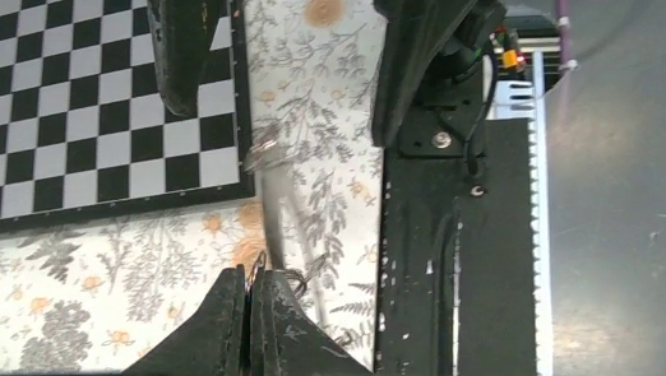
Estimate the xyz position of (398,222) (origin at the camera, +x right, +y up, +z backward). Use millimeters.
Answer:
(55, -30, -481)

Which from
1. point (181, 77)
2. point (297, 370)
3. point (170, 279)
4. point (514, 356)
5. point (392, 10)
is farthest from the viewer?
point (170, 279)

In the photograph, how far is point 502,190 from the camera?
47.7 centimetres

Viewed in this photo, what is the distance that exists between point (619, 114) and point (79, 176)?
1.602 ft

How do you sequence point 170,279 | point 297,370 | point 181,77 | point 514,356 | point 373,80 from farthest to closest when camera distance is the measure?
point 373,80 → point 170,279 → point 514,356 → point 181,77 → point 297,370

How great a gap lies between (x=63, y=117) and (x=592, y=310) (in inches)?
20.21

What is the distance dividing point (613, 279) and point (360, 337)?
19.9cm

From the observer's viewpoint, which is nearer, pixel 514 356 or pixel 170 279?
pixel 514 356

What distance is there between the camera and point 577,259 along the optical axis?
453 mm

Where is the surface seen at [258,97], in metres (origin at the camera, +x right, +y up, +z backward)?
(-0.075, 0.089, -0.541)

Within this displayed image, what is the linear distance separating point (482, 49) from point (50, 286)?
462 mm

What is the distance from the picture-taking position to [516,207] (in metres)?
0.471

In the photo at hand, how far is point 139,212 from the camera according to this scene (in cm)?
49.5

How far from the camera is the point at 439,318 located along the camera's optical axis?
0.451 m

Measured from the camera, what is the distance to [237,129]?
509mm

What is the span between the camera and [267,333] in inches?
3.70

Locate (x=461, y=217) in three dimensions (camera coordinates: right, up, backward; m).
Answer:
(0.105, -0.025, -0.474)

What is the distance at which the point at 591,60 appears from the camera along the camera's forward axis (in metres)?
0.508

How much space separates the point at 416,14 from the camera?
0.134 meters

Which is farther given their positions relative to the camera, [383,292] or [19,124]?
[19,124]

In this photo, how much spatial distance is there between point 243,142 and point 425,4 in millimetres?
385

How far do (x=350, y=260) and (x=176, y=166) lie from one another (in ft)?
0.602

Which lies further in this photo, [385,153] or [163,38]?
[385,153]
